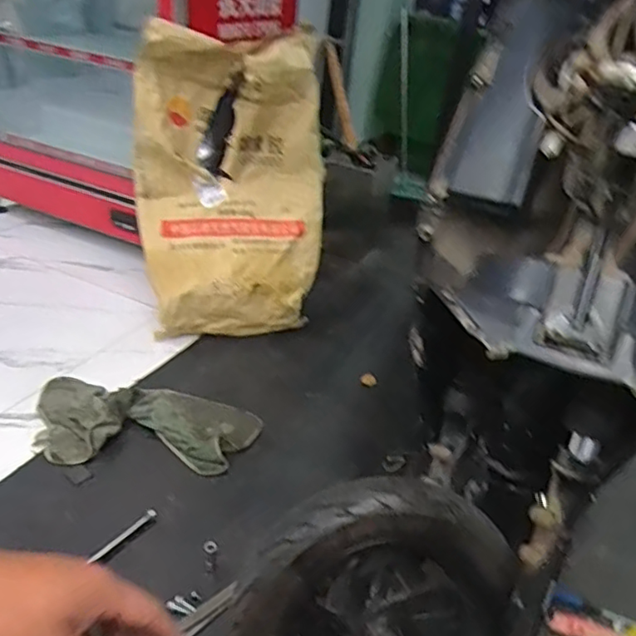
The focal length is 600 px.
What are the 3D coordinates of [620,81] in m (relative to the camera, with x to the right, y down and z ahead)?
(0.298, -0.232, 0.602)

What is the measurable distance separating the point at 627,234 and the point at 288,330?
100.4cm

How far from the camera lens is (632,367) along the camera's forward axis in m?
0.60

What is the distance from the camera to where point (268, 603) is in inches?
27.41

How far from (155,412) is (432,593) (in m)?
0.71

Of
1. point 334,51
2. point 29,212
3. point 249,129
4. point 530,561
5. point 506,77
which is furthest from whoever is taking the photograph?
point 334,51

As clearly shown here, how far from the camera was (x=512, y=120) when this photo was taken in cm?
75.9

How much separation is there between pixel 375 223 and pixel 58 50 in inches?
43.00

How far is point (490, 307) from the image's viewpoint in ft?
2.14

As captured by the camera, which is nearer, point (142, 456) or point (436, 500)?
point (436, 500)

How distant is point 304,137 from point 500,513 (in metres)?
1.14

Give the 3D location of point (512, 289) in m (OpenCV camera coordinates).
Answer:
(0.228, -0.033, 0.706)

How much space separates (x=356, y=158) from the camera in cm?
197.8

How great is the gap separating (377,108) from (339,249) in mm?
971

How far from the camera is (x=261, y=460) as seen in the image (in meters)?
1.22

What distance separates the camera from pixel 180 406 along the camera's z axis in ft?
4.23

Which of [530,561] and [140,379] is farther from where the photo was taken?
[140,379]

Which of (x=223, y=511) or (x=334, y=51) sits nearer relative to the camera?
(x=223, y=511)

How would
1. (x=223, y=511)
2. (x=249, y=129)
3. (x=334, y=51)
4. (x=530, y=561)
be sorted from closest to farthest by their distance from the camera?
(x=530, y=561)
(x=223, y=511)
(x=249, y=129)
(x=334, y=51)

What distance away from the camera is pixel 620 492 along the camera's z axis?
124.6 centimetres

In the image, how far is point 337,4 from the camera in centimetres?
242.9

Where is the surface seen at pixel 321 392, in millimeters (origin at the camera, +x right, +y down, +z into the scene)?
(8, 178, 1409)

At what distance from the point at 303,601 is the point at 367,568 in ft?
0.29
